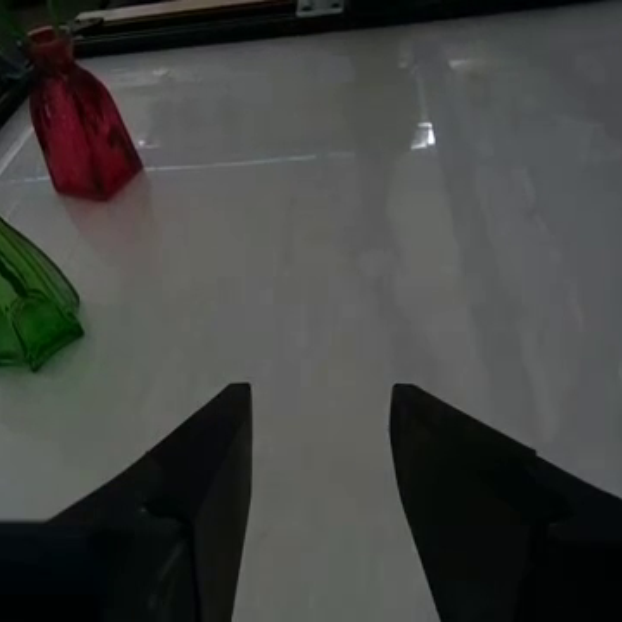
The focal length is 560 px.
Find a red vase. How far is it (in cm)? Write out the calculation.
Location: (90, 154)
Edges: (36, 130), (110, 97)
Size in the image = sqrt((110 - 36)^2 + (130 - 97)^2) = 81 px
True size ≈ 5.6 cm
Distance = focal length * true size / size in the image = 560 * 5.6 / 81 = 38.7 cm
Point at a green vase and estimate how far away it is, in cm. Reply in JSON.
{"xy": [14, 294], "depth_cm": 28.8}
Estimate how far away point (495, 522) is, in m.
0.07
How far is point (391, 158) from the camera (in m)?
0.41
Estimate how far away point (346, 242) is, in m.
0.35
